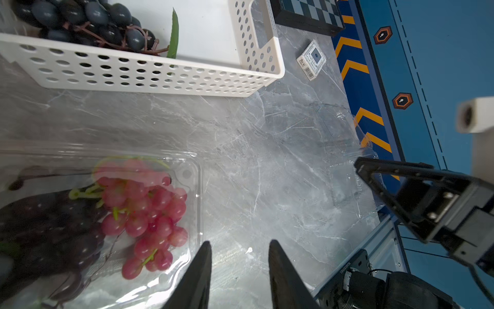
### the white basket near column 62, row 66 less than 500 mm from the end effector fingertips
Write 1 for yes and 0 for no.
1

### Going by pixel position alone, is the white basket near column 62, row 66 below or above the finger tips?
above

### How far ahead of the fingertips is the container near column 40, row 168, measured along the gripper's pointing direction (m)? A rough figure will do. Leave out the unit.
0.08

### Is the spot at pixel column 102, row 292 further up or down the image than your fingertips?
down

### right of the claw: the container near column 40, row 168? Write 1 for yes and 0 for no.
0

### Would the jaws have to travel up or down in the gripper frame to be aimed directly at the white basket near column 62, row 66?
up

